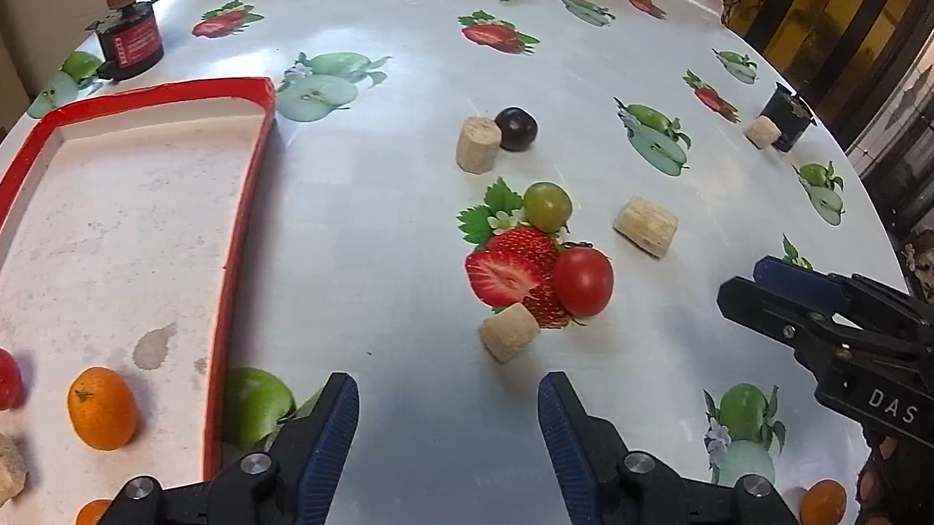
### Grasp planning: width of the beige cork-like block at (481, 136)? Roughly is fine.
roughly 2 cm

### distance camera the beige cork-like block at (481, 136)
Roughly is fine.
roughly 23 cm

### How long is the beige cork-like block at (481, 136) at its longest point? Roughly is fine.
roughly 3 cm

### Report the depth value at the red-rimmed white tray at (107, 241). Roughly is fine.
roughly 18 cm

